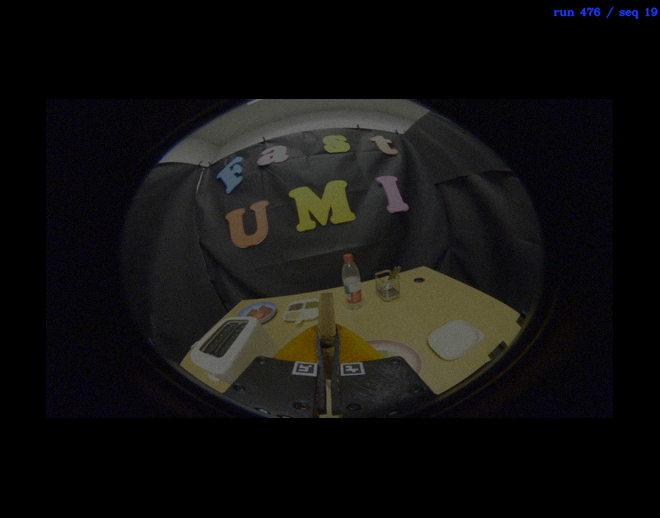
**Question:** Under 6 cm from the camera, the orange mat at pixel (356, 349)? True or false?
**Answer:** false

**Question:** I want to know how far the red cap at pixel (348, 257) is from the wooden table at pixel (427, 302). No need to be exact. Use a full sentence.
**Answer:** The 3D distance between the red cap at pixel (348, 257) and the wooden table at pixel (427, 302) comes to 35 cm.

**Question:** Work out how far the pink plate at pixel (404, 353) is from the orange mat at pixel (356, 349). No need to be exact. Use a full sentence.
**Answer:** The direct distance between the pink plate at pixel (404, 353) and the orange mat at pixel (356, 349) works out to 25 cm.

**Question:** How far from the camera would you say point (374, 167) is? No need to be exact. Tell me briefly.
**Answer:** Along the camera's viewing axis, point (374, 167) is 75 cm out.

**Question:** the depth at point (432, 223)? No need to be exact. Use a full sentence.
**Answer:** The estimated depth of point (432, 223) from the camera is 82 cm.

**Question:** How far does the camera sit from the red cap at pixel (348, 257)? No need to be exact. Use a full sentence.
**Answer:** Seen from the camera, the red cap at pixel (348, 257) lies at a depth of 48 cm.

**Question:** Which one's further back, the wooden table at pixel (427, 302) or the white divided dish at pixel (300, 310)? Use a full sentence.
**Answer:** Of the pair the wooden table at pixel (427, 302) and the white divided dish at pixel (300, 310), the one farther out is the white divided dish.

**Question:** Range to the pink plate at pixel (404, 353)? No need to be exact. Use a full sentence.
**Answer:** The pink plate at pixel (404, 353) has a depth from the camera of 22 cm.

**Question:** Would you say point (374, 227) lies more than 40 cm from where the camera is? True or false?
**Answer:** true

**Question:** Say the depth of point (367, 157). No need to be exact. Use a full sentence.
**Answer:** Seen from the camera, point (367, 157) lies at a depth of 73 cm.

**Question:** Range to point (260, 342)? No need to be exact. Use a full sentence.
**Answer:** From the viewpoint of this photo, point (260, 342) is 22 cm away.

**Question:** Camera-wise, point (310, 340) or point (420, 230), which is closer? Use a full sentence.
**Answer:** Looking at point (310, 340) and point (420, 230), what sits nearer the lens is point (310, 340).

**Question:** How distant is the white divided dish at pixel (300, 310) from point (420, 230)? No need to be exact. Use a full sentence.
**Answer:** The Euclidean distance from point (420, 230) to the white divided dish at pixel (300, 310) measures 93 cm.

